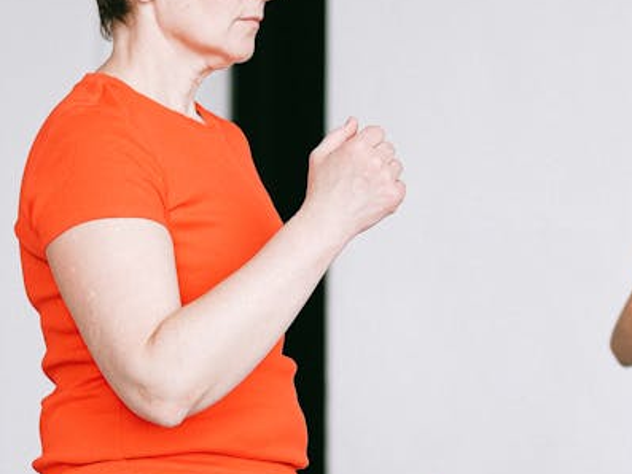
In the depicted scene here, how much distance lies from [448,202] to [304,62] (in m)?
0.67

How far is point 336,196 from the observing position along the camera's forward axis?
63.0 inches

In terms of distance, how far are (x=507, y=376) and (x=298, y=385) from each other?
2.78 ft

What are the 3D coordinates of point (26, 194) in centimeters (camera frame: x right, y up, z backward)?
(-29, 4, -169)

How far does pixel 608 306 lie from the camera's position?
12.9ft

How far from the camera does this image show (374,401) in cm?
430

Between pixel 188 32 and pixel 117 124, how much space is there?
173 mm

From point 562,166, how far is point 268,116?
3.02 feet

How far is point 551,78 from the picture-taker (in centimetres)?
405

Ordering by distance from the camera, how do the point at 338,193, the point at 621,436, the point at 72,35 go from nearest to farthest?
the point at 338,193 → the point at 621,436 → the point at 72,35

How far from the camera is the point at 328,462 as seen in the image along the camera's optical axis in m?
4.39

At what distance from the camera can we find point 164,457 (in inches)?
65.4

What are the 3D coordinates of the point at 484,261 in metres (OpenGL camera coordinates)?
(0.42, -0.06, -4.13)

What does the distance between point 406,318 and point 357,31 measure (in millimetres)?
762

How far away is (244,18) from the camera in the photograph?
1788mm

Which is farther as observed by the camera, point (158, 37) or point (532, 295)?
point (532, 295)

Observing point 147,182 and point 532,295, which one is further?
point 532,295

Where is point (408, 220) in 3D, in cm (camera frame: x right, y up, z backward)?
(24, 4, -425)

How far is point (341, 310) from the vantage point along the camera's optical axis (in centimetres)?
436

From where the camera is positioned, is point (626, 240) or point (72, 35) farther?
point (72, 35)

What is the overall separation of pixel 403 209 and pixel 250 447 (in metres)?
2.58

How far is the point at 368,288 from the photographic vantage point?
4314 mm

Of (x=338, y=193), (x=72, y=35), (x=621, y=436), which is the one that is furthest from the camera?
(x=72, y=35)
